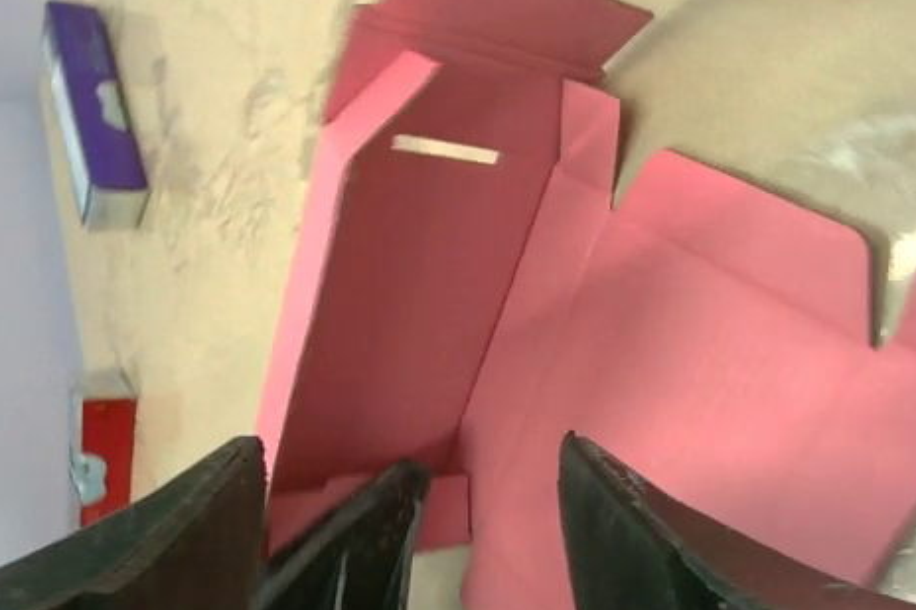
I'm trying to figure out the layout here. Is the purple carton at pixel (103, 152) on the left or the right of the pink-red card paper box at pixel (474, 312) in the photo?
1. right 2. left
2

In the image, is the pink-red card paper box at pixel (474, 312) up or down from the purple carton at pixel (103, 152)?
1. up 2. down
2

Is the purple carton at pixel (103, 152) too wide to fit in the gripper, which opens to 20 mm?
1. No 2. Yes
2

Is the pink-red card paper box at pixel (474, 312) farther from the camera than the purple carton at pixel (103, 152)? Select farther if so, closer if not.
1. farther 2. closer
2

